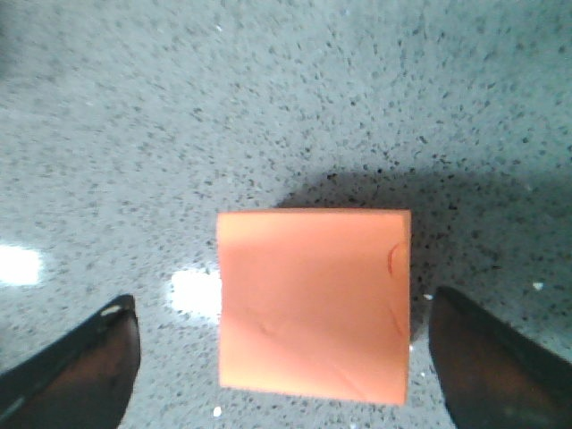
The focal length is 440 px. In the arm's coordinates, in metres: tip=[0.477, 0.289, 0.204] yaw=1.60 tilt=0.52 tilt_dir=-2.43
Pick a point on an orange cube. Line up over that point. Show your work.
Orange cube: pixel (315, 319)
Going straight down, the gripper lands at: (297, 320)
Offset right in the image ≈ 0.005 m
Offset up in the image ≈ 0.000 m
Image right, in the arm's axes = (cos(yaw), sin(yaw)) = (cos(1.60), sin(1.60)) = (-0.029, 1.000)
Image up, in the arm's axes = (-sin(yaw), cos(yaw)) = (-1.000, -0.029)
Move = offset right × image right + offset up × image up = 0.005 × (-0.029, 1.000) + 0.000 × (-1.000, -0.029) = (0.000, 0.005) m
New position = tip + move = (0.477, 0.289) + (0.000, 0.005) = (0.477, 0.294) m
Distance to move = √(0.000² + 0.005²) = 0.005 m
Lined up before the move (within 0.02 m)? 0.005 < 0.02, so yes
